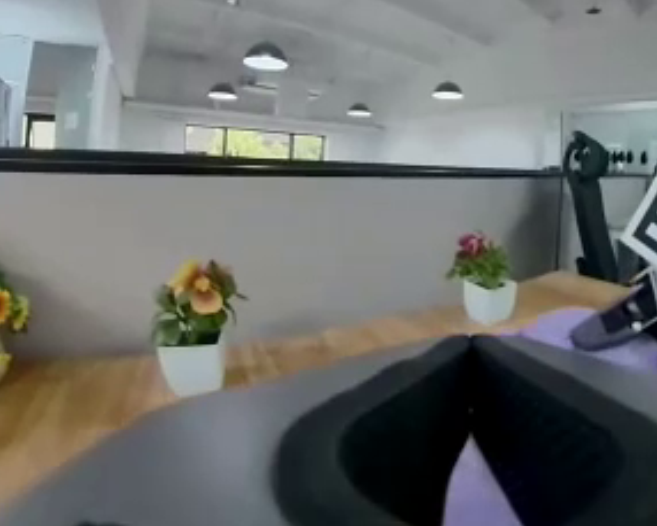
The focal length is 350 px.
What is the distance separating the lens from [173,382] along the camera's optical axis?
15.95 inches

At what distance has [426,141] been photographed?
5.99 m

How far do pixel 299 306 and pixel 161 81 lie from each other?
6.46m

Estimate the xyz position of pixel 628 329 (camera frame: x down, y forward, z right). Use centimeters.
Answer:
(6.7, 20.5, 21.9)

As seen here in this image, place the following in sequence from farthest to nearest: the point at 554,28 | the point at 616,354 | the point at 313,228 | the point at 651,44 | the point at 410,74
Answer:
1. the point at 410,74
2. the point at 554,28
3. the point at 651,44
4. the point at 313,228
5. the point at 616,354

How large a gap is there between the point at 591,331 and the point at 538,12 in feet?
18.54

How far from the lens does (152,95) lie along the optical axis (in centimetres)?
560.0

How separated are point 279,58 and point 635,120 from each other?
5.72 m

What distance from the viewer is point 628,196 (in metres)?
1.60

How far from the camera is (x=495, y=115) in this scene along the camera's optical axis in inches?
204.19

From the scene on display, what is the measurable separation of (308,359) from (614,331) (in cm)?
37.7

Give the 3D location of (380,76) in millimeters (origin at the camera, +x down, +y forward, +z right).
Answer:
(-3453, 5893, 791)

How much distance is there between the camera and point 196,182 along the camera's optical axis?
0.55 meters

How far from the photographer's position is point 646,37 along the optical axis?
2.80 metres

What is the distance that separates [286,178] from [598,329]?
522 mm

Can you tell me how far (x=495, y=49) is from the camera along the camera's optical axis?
4.85 m

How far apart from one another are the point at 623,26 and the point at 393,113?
14.388ft

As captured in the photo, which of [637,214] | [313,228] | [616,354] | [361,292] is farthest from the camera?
[361,292]

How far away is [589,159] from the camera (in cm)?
83.9

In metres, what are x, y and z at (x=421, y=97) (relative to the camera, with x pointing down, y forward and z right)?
(-3.097, 5.874, 1.611)

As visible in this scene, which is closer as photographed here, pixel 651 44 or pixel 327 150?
pixel 651 44

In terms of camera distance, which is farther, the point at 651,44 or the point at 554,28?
the point at 554,28
